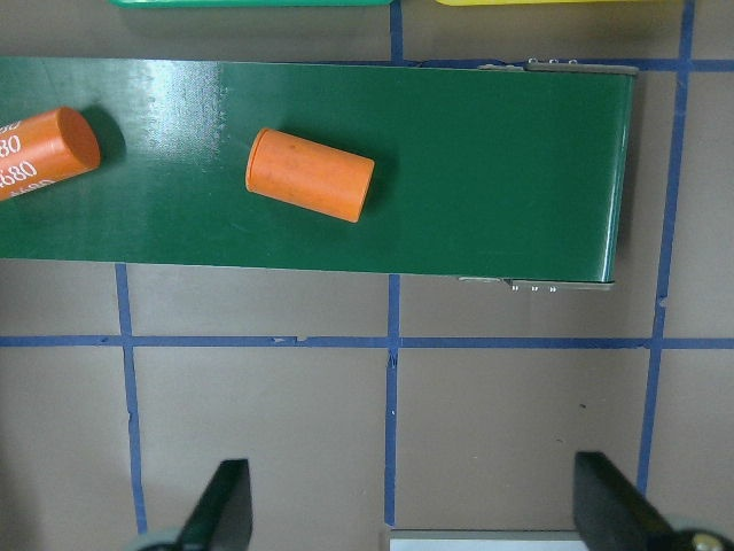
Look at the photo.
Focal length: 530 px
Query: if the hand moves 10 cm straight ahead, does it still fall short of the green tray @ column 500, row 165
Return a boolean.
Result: True
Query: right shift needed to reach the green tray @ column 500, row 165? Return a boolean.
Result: True
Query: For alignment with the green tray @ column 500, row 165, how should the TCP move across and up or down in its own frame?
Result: 8.3 cm right; 11.2 cm up
